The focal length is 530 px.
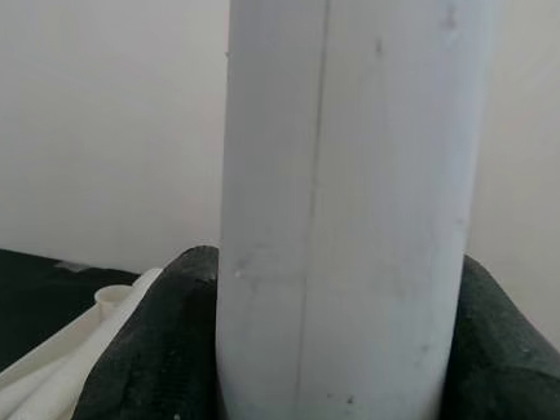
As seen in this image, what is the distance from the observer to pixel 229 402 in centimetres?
6.6

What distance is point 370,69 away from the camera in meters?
0.06

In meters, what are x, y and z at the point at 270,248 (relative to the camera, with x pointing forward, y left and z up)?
(0.060, 0.001, -0.004)

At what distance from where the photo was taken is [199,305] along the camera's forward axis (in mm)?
71

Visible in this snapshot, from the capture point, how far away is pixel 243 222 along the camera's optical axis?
0.203 feet

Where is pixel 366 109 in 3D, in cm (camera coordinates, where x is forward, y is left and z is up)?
(5.6, -0.9, 1.1)

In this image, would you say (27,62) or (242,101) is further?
(27,62)

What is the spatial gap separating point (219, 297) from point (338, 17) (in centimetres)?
3.6

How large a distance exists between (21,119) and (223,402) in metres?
0.84

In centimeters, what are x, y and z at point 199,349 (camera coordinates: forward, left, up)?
(6.5, 1.0, -1.7)

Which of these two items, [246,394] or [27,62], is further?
[27,62]

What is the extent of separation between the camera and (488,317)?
0.220 ft

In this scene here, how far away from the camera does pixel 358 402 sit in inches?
2.40

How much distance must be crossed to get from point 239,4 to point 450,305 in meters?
0.04

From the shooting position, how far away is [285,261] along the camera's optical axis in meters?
0.06

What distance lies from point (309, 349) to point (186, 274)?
0.02 metres

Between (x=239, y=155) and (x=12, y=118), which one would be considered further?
(x=12, y=118)

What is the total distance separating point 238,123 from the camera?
6.2 cm

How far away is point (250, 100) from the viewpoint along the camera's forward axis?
60 mm
